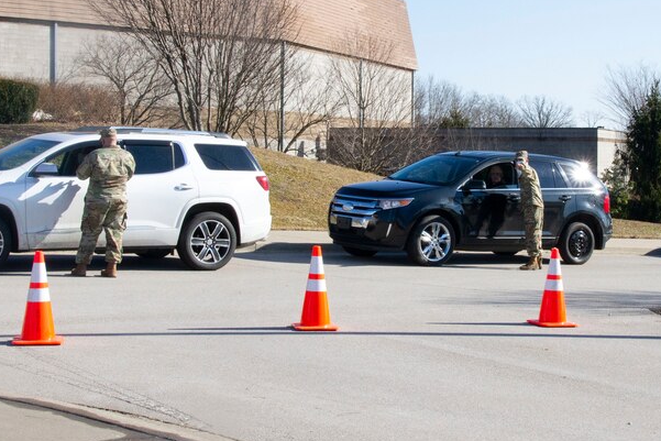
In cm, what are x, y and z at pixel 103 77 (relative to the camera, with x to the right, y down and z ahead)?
(-870, -552, 4360)

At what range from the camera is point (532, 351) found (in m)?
9.68

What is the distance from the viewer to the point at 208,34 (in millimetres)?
28370

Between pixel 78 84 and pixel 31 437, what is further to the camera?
pixel 78 84

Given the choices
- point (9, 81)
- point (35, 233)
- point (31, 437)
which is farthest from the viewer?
point (9, 81)

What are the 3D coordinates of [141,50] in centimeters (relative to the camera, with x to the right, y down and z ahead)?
(-620, -561, 3705)

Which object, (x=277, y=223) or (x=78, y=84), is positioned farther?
(x=78, y=84)

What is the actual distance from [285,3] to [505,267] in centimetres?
1573

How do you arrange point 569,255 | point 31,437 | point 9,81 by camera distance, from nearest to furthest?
point 31,437
point 569,255
point 9,81

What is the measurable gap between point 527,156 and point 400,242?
8.26 feet

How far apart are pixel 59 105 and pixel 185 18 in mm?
7845

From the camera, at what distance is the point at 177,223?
1525cm

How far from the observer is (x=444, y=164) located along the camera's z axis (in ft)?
58.6

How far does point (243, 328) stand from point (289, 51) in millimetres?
34192

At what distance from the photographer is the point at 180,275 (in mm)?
14849

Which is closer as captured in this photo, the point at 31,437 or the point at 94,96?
the point at 31,437

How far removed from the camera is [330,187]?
93.4ft

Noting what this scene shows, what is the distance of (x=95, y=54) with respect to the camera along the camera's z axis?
4302cm

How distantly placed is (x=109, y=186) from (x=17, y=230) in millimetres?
1369

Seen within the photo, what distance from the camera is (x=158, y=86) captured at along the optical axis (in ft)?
121

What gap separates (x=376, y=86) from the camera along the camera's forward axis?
1866 inches

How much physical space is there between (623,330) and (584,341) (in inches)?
37.5

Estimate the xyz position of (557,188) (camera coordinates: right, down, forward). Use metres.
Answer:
(3.74, -0.52, 18.24)
